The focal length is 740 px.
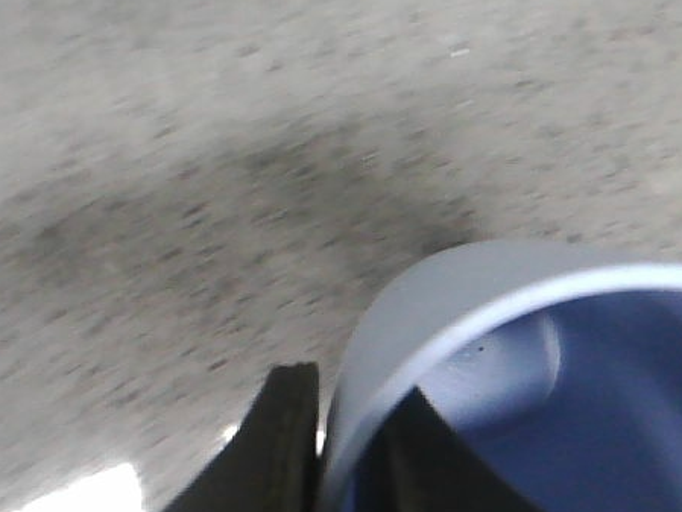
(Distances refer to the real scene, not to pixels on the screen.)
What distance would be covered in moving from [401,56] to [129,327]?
0.110m

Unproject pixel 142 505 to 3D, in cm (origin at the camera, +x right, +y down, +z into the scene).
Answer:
(-5.4, 6.8, 20.6)

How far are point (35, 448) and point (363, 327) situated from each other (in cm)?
9.9

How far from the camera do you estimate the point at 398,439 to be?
0.094 meters

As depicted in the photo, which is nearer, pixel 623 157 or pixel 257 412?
pixel 257 412

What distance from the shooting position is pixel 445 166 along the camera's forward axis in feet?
0.728

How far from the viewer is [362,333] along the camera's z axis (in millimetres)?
162

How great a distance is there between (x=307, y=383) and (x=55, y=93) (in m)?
0.132

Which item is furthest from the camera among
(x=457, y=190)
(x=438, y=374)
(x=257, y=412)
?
(x=457, y=190)

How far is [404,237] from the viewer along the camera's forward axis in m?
0.220

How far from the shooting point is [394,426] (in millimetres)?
98

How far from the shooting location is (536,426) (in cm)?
18.7

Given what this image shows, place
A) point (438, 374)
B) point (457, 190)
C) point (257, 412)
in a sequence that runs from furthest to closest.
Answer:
point (457, 190), point (438, 374), point (257, 412)

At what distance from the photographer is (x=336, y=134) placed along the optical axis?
0.710ft

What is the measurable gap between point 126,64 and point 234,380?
3.66 inches

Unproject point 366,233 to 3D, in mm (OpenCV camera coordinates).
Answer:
(8, -7, 218)

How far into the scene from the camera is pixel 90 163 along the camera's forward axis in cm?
20.4

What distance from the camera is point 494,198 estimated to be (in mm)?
224

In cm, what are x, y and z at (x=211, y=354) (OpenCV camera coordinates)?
(-3.6, 2.8, 20.9)

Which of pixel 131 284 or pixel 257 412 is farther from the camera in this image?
pixel 131 284

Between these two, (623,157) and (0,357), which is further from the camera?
(623,157)

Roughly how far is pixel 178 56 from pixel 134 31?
1.4cm

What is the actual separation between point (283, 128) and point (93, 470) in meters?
0.108
